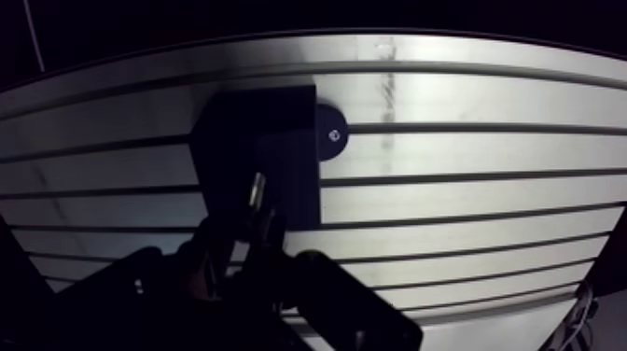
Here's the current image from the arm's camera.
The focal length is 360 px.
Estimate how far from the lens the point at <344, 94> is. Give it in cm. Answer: 25.4
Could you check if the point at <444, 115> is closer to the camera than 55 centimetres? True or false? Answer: true
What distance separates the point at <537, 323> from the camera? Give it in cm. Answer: 43.8
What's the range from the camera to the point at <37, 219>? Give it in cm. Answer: 33.6
